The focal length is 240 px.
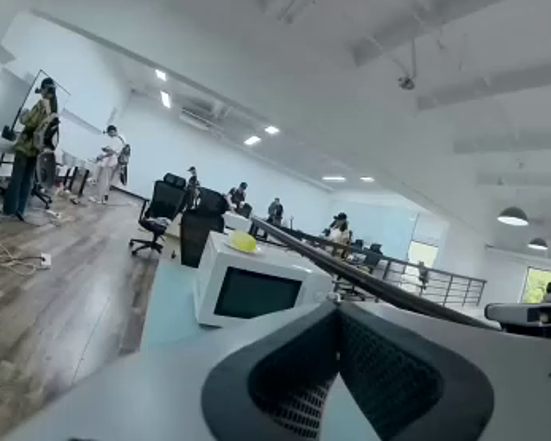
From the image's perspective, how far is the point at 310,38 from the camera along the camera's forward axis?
8.568ft

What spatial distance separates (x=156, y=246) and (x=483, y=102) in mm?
5328

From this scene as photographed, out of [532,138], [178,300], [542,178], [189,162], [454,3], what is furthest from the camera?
[189,162]

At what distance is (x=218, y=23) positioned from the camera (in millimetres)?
2236

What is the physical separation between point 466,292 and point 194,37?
7.30m

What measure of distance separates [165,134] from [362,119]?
4.99 m

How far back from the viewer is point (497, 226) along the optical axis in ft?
14.63

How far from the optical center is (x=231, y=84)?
2473 millimetres

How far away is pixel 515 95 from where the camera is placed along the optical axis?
2.00 m

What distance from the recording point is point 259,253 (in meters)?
0.87

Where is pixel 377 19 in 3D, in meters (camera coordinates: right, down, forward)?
(1.095, -2.391, 2.077)

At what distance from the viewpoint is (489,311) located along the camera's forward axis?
25.0 cm

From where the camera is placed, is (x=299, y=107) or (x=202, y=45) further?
(x=299, y=107)

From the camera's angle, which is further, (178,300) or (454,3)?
(454,3)

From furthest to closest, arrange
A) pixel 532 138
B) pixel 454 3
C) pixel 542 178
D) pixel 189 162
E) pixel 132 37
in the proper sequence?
pixel 189 162 > pixel 542 178 > pixel 532 138 > pixel 132 37 > pixel 454 3

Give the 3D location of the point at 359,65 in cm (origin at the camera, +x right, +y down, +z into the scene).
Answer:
(111.8, -221.1, 283.0)

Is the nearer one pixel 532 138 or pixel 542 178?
pixel 532 138

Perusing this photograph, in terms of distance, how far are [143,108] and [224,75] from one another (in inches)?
173.16

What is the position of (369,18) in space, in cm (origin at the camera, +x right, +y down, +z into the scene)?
(100.4, -242.2, 210.7)

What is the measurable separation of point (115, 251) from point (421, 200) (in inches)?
197.48

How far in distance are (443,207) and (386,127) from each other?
7.615ft

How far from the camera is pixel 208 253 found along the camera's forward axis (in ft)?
2.84

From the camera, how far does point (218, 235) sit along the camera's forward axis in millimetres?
962
